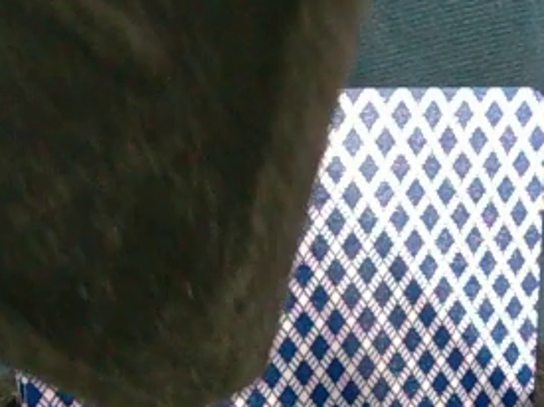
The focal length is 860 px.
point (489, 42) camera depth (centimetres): 20.4
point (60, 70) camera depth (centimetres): 4.8
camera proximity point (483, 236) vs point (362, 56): point (483, 236)
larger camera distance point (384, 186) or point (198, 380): point (384, 186)
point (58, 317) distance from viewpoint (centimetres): 6.2
